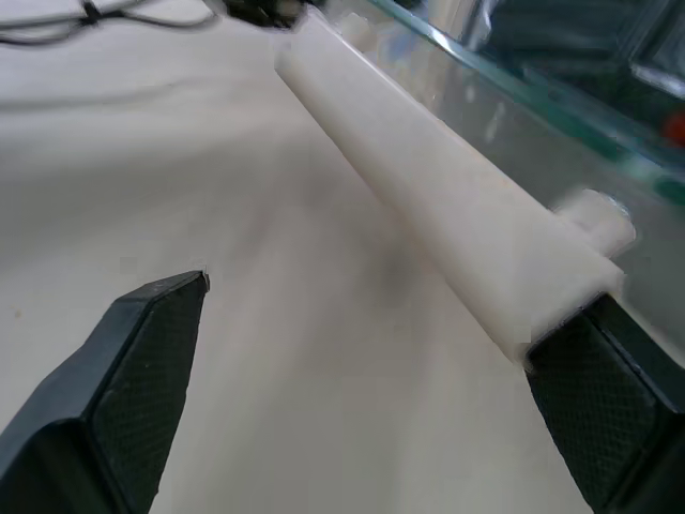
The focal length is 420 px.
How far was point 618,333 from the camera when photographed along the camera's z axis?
0.217ft

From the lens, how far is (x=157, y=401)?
71 mm

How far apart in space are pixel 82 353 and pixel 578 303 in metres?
0.08

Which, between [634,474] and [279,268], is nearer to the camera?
[634,474]

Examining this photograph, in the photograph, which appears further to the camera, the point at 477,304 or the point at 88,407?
the point at 477,304

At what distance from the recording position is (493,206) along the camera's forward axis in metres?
0.08

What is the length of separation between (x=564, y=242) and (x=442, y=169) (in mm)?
27

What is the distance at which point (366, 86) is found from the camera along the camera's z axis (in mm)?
106

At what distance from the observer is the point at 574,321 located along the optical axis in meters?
0.07

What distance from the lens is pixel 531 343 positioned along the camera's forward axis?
0.241 feet

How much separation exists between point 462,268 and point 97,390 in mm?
63

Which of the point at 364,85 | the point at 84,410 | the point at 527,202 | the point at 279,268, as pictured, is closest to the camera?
the point at 84,410

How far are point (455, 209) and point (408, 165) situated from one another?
0.02m

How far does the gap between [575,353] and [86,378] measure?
0.252ft

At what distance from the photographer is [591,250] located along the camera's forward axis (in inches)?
2.80

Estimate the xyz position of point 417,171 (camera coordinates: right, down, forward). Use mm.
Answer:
(17, -18, 89)

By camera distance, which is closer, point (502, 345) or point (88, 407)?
point (88, 407)

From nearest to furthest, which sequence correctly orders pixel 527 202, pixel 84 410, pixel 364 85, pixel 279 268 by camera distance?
pixel 84 410 < pixel 527 202 < pixel 364 85 < pixel 279 268

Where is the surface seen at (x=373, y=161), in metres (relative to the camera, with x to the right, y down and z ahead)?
(0.009, -0.022, 0.100)

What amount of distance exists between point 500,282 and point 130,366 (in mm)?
63

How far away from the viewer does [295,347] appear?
185mm

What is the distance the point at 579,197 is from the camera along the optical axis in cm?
8.3

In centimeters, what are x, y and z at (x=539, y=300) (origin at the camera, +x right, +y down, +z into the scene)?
(3.4, 0.7, 7.1)
